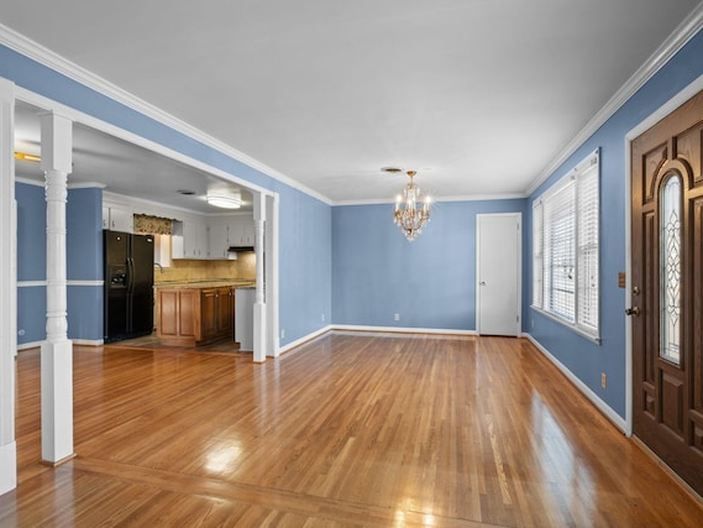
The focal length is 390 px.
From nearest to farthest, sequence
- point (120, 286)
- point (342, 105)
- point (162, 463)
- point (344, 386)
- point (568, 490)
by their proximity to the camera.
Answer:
point (568, 490), point (162, 463), point (342, 105), point (344, 386), point (120, 286)

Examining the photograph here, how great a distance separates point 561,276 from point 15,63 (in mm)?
5422

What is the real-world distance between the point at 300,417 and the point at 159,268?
6.26 meters

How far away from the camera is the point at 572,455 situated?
2.51 m

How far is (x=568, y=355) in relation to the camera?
423 cm

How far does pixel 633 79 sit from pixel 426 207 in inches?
105

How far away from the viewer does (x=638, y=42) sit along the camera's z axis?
2.23m

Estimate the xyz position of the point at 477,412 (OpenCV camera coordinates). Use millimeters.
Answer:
(1077, 1264, 3306)

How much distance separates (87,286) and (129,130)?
14.3 feet

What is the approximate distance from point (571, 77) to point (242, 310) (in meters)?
4.91

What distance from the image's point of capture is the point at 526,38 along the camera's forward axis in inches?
86.5

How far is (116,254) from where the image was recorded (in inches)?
260

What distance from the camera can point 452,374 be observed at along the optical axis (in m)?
4.52

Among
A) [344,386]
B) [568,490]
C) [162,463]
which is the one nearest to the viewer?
[568,490]

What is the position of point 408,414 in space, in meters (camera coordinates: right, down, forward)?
(0.48, 1.27, 3.28)

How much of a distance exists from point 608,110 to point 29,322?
7765 mm

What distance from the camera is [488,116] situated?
11.0 feet

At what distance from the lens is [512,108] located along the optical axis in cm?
317

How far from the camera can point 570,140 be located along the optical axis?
397cm

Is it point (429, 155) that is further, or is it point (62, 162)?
point (429, 155)

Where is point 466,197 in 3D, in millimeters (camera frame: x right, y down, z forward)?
(2074, -1202, 6988)

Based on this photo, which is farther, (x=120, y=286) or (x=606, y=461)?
(x=120, y=286)

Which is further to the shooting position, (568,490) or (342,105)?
(342,105)
